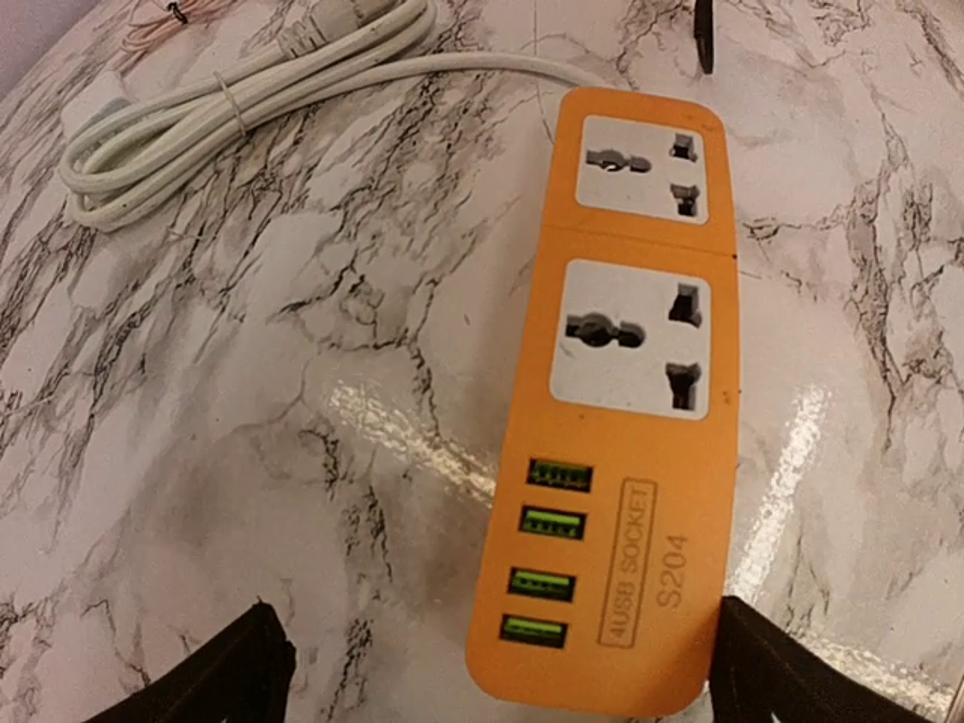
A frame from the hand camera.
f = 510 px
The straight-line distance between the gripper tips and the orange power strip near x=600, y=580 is 0.024 m.
